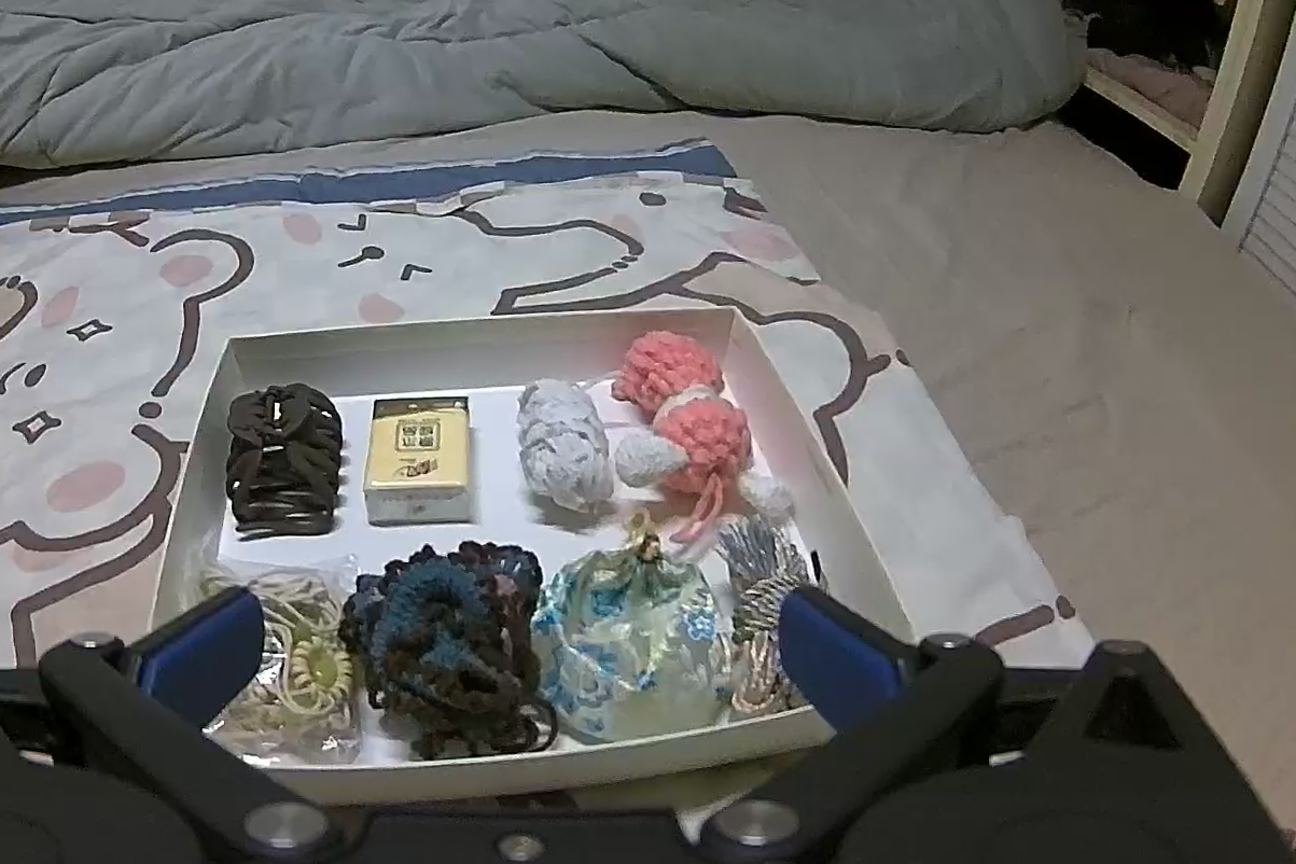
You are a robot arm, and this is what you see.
Would the gripper, opening to 110 millimetres, be wide enough for the yellow box at pixel (417, 447)? (Y/N)
Answer: Y
Please say which way the yellow box at pixel (417, 447) must be moved horizontally for it to be centred in this photo.
Answer: Right
